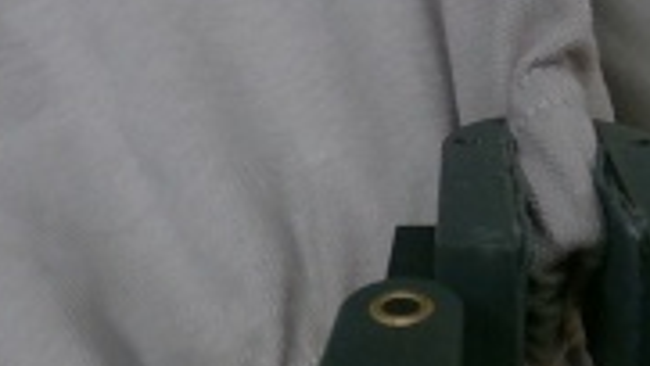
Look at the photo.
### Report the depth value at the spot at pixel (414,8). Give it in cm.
12.1 centimetres

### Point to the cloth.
(544,105)

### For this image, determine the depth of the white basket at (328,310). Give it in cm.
not visible

